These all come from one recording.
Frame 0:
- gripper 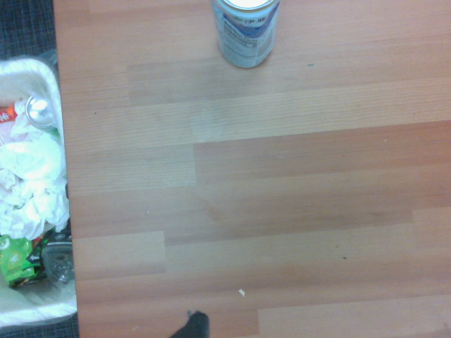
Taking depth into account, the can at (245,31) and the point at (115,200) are 0.217 meters apart.
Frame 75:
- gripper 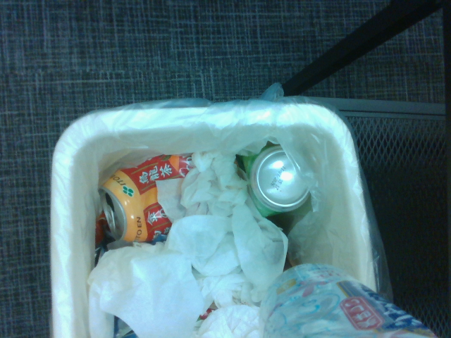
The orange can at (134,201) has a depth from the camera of 0.426 meters.
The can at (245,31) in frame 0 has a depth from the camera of 0.347 meters.
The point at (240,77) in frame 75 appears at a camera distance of 0.781 meters.
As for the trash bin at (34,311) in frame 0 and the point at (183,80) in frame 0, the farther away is the trash bin at (34,311) in frame 0.
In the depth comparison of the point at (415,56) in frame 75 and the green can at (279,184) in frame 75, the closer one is the green can at (279,184) in frame 75.
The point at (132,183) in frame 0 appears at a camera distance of 0.444 meters.
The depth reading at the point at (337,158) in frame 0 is 0.443 meters.
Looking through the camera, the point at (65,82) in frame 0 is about 0.451 meters away.
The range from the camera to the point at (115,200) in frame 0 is 0.443 meters.
